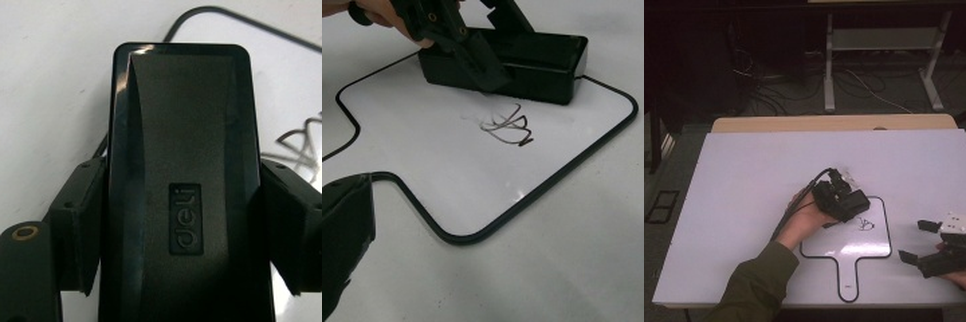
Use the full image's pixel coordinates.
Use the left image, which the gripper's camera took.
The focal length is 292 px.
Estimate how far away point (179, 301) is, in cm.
7.2
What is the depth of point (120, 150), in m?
0.084
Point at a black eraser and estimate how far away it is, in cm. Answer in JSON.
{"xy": [181, 186], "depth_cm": 8.1}
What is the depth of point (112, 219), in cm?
7.8
